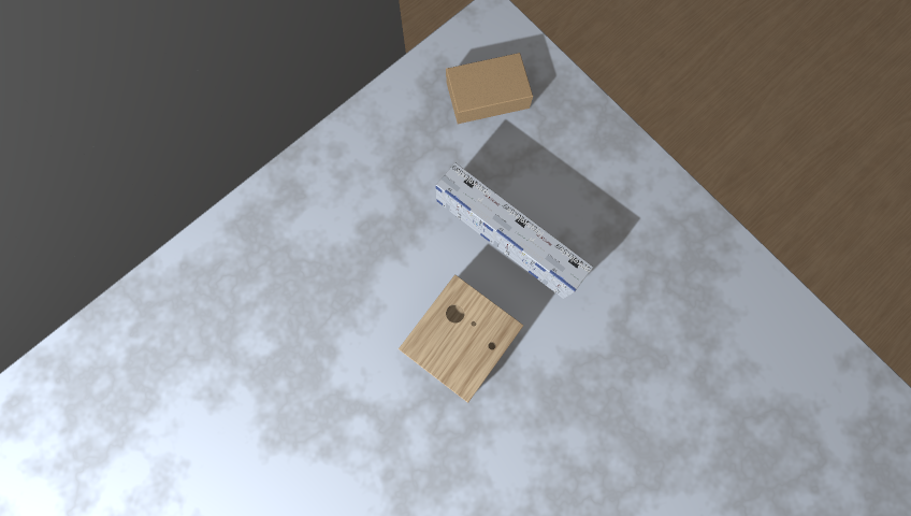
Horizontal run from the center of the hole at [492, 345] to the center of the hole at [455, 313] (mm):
48
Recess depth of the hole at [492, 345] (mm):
12
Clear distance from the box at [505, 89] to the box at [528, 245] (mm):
67
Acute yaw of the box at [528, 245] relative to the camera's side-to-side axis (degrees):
39
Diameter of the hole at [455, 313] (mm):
19
